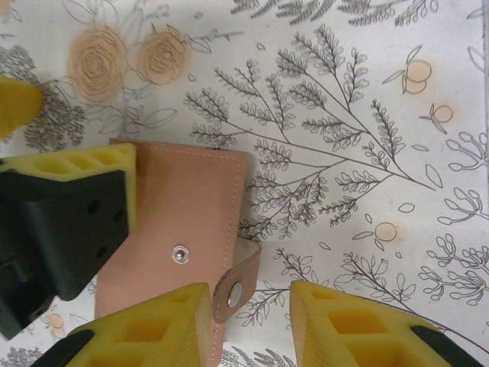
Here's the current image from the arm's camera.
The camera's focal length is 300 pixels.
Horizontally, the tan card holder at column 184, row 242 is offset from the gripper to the left.
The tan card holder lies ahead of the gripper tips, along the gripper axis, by 5 cm.
